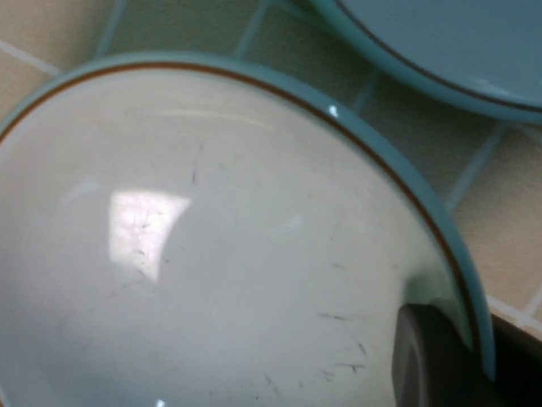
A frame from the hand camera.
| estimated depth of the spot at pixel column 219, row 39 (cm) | 15.0 |
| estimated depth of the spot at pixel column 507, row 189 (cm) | 15.0 |
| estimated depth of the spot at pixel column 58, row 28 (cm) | 15.5 |
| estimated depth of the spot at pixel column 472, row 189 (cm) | 15.1 |
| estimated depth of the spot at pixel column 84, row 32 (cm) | 15.4 |
